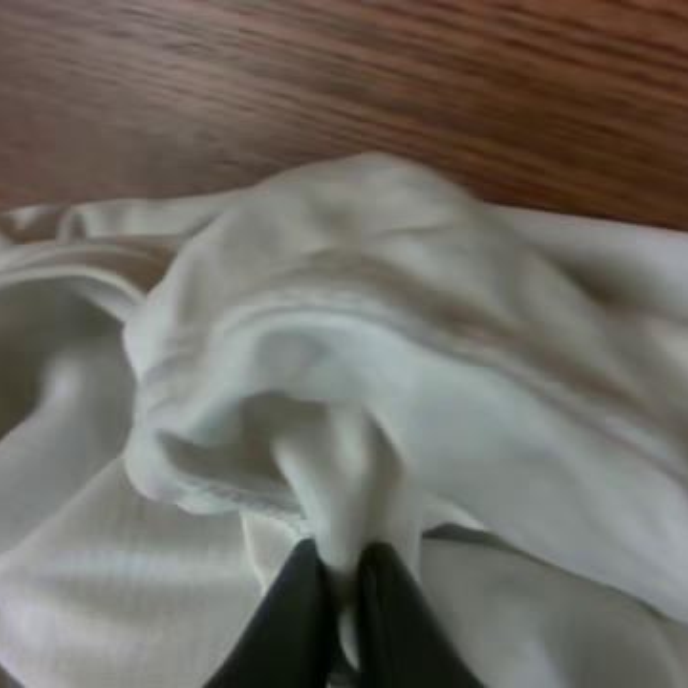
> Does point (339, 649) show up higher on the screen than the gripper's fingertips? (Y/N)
N
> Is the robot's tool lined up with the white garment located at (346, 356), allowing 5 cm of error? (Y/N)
Y
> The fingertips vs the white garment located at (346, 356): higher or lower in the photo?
lower
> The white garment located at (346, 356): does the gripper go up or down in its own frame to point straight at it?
up
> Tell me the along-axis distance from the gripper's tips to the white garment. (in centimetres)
2.0 cm
